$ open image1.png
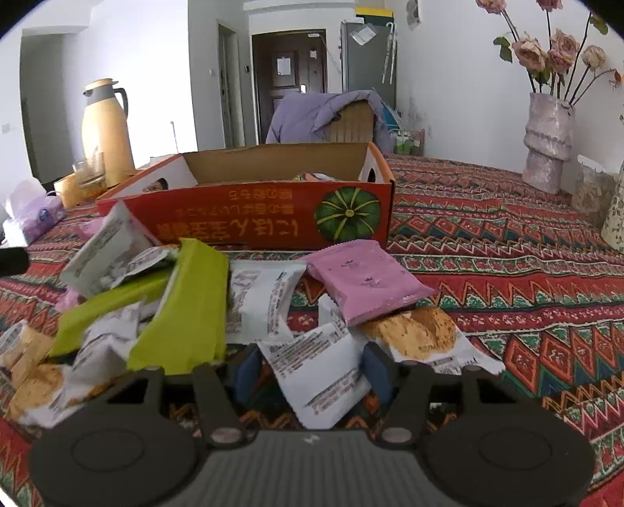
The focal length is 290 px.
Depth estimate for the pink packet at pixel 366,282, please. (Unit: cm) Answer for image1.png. approx. 19.9 centimeters
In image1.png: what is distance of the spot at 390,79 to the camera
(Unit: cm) approx. 238.3 centimeters
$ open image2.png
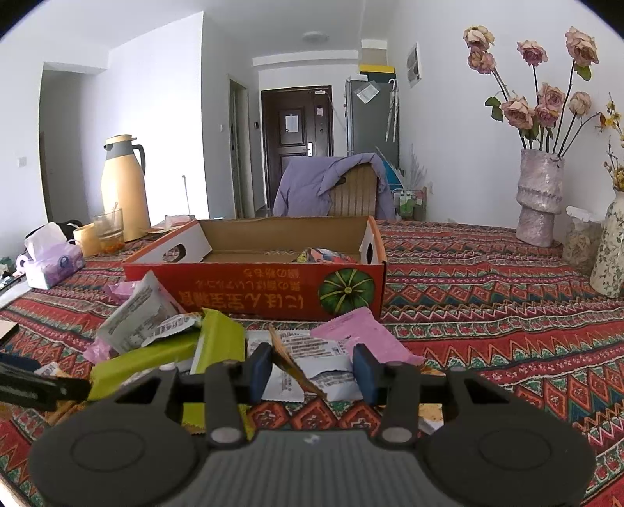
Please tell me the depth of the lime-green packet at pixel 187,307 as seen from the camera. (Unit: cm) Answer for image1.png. approx. 15.6 centimeters
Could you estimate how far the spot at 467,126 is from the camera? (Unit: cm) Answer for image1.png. approx. 112.2 centimeters
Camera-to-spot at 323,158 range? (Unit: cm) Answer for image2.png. approx. 128.1 centimeters
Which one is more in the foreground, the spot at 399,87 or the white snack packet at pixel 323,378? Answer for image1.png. the white snack packet at pixel 323,378
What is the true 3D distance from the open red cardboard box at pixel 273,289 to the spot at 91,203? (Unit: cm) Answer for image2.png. approx. 387.7 centimeters
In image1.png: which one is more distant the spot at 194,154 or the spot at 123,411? the spot at 194,154
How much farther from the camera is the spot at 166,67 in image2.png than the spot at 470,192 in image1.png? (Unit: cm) 170.5 centimeters
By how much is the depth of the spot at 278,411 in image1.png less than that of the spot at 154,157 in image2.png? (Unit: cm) 242.8 centimeters
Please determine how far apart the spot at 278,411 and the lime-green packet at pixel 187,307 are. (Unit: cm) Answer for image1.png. approx. 7.8 centimeters
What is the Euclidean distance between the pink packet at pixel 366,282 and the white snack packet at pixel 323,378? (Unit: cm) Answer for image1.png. approx. 8.0 centimeters
